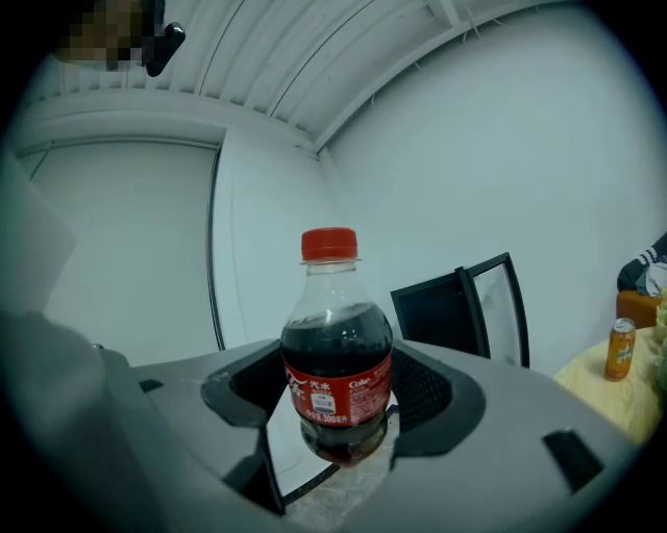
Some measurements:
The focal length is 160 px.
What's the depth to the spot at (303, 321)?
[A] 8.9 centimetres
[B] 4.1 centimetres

[A] 8.9 centimetres

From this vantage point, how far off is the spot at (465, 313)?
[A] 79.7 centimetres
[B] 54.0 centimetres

[B] 54.0 centimetres

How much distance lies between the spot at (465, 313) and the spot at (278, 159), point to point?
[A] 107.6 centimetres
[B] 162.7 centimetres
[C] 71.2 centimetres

[B] 162.7 centimetres

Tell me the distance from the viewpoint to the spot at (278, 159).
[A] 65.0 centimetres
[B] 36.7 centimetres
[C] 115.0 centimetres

[C] 115.0 centimetres

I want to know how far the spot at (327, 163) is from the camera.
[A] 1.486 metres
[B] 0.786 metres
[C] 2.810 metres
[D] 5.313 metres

[A] 1.486 metres

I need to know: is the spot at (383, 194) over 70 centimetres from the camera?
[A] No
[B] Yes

[B] Yes

